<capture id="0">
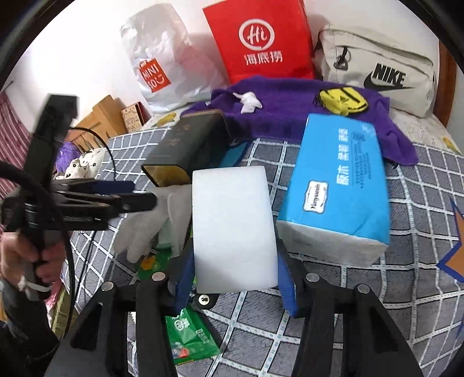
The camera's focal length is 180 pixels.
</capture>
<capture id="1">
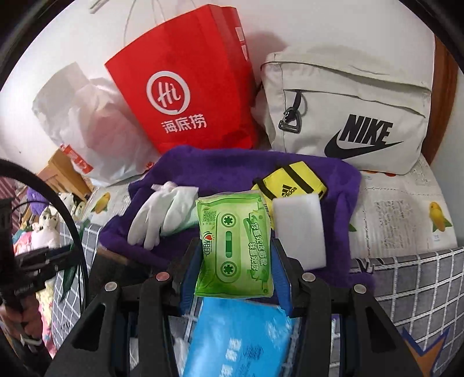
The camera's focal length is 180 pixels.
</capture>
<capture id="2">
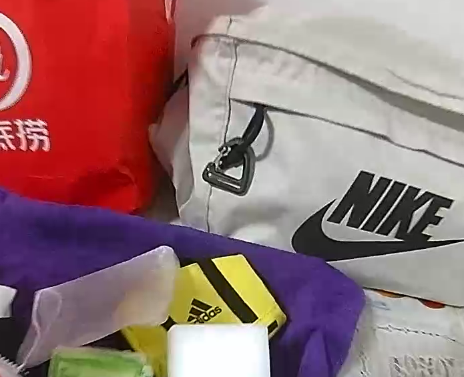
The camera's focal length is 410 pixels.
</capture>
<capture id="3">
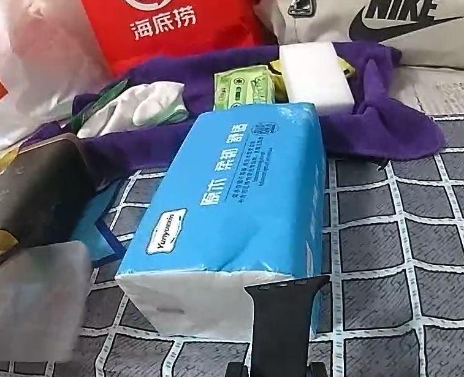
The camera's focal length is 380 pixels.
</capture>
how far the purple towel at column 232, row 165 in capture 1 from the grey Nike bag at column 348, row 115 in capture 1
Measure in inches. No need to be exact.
8 inches
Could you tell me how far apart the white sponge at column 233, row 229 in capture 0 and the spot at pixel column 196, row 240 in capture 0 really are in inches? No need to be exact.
1 inch
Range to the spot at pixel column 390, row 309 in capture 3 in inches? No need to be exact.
7 inches
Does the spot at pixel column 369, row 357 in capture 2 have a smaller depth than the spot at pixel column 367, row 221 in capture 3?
No
